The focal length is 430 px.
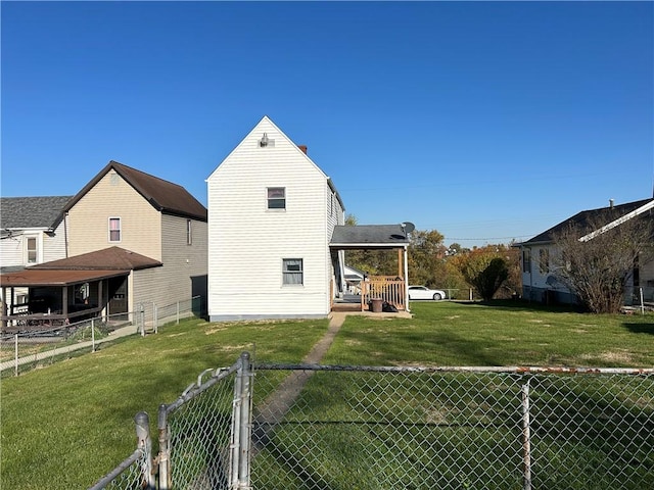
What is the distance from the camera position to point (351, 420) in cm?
527

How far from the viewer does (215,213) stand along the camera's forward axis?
18.3 meters

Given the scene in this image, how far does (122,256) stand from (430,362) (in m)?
17.4

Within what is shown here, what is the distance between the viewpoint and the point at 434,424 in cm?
515

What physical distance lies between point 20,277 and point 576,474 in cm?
2112

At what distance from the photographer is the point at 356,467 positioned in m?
4.12

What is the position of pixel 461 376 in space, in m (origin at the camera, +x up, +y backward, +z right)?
(-2.23, -7.25, 2.29)

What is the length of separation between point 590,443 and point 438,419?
1.61 metres

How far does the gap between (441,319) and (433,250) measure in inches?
1548

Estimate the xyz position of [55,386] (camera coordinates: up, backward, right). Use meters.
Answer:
(-2.77, -8.34, -5.31)

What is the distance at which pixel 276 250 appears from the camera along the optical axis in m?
18.0

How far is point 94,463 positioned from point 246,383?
2.67 meters

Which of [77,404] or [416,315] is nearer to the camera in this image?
[77,404]

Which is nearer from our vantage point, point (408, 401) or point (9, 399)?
point (408, 401)

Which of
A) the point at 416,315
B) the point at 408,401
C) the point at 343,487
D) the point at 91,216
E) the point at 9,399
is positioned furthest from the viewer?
the point at 91,216

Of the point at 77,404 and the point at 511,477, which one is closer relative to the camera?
the point at 511,477

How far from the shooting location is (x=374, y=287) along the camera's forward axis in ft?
61.7

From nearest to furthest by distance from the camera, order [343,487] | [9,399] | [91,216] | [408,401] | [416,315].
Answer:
[343,487] < [408,401] < [9,399] < [416,315] < [91,216]

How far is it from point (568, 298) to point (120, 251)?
2322 cm

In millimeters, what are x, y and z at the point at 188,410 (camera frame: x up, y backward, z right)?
(-2271, -5828, -1893)

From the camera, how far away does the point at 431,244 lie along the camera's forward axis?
181 ft

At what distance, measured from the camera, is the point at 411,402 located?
5953 millimetres

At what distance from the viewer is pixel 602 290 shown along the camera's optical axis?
56.7ft
